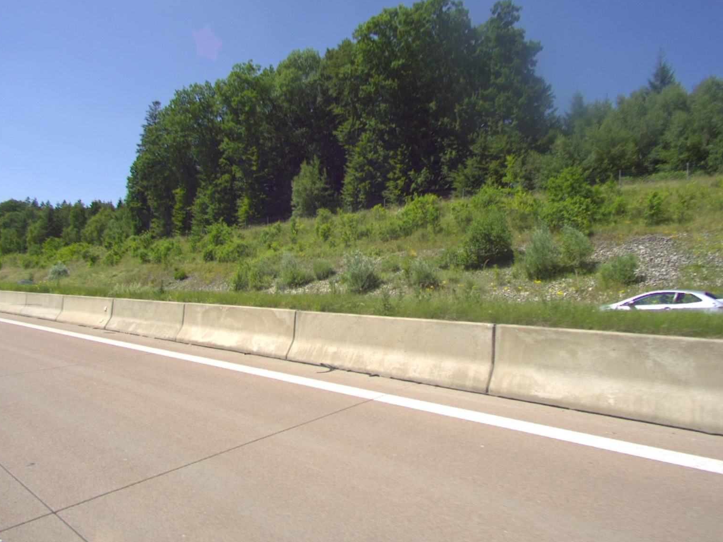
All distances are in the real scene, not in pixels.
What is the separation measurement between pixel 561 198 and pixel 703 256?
1153cm

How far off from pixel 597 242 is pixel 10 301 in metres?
33.9

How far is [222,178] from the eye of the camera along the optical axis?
254 feet

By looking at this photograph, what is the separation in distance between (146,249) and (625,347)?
8046 centimetres

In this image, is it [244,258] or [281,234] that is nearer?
[244,258]

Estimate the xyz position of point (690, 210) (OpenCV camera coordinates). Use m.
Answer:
(21.81, -3.94, 33.06)

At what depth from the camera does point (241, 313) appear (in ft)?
29.3

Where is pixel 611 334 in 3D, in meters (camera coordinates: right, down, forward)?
(2.63, 0.65, 5.22)

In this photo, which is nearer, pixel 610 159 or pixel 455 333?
pixel 455 333

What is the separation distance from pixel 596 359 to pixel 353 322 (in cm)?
331

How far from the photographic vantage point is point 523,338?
575 centimetres

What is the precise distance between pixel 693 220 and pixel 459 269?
14990 mm

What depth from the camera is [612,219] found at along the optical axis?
35097mm

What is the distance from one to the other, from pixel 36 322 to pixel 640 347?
52.0 feet

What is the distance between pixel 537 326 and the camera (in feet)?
19.3

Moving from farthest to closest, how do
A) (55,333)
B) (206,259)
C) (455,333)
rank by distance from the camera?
1. (206,259)
2. (55,333)
3. (455,333)

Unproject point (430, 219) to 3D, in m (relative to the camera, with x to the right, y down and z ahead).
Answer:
(6.16, -4.58, 43.26)

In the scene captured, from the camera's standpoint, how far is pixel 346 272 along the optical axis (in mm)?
39735

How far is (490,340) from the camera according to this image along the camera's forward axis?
594 centimetres

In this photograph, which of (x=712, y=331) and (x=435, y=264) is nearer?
(x=712, y=331)

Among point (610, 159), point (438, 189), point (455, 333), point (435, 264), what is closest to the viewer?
point (455, 333)

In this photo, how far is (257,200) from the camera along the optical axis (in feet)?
245

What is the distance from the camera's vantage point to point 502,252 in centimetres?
3416
